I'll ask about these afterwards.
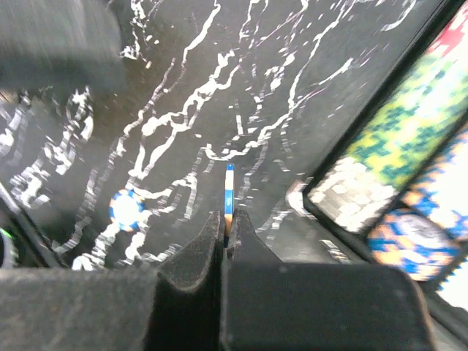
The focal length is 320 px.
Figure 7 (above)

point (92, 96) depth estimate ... 35.5 cm
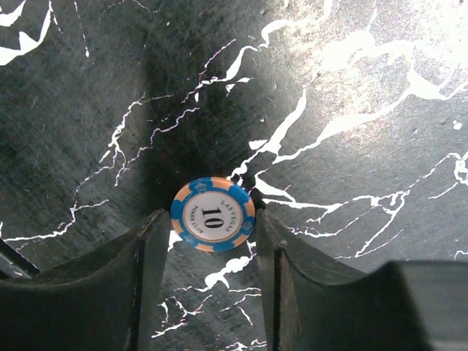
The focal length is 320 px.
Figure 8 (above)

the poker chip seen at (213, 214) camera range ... 14.4 cm
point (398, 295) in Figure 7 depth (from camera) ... 3.1 cm
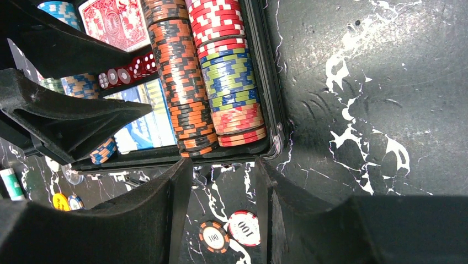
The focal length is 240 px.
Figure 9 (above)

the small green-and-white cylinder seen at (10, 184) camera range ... 47.9 cm
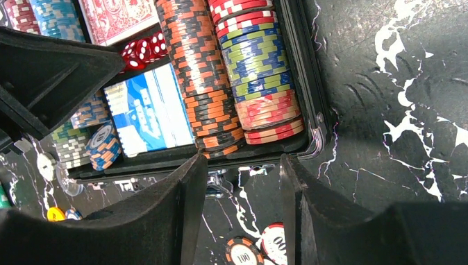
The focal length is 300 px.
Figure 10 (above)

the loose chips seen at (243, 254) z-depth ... 27.7 cm
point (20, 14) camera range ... 29.4 cm
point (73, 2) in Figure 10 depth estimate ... 28.0 cm
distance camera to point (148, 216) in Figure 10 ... 7.5 cm
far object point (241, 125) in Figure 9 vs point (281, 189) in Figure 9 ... Point (241, 125) in Figure 9
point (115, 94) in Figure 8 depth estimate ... 12.8 cm
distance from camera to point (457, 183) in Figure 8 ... 14.4 cm
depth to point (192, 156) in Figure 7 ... 29.1 cm
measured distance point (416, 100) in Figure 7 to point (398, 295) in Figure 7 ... 17.3 cm
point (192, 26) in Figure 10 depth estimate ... 19.5 cm
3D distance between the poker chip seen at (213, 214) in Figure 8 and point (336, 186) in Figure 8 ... 5.7 cm
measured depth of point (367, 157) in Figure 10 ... 19.7 cm
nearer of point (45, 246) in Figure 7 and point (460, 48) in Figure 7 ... Point (460, 48) in Figure 7
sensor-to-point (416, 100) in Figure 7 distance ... 17.1 cm
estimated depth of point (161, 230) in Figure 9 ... 8.5 cm
